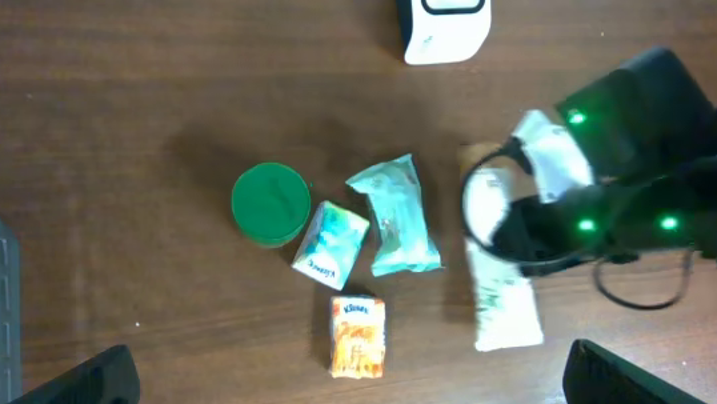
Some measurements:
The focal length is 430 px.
### Where along the depth axis is the spot at pixel (328, 336), counting from the camera in inches?
About 17.0 inches.

### Depth of the spot at pixel (171, 311) from the viewer in inches?
About 16.0 inches.

### Which one is more in the foreground, the spot at pixel (685, 224) or the spot at pixel (185, 196)?
The spot at pixel (685, 224).

### How do the spot at pixel (331, 56) and the spot at pixel (71, 271) compare, which is closer to the camera?
The spot at pixel (71, 271).

### is the camera less than 20 inches away from the spot at pixel (340, 212)
Yes.

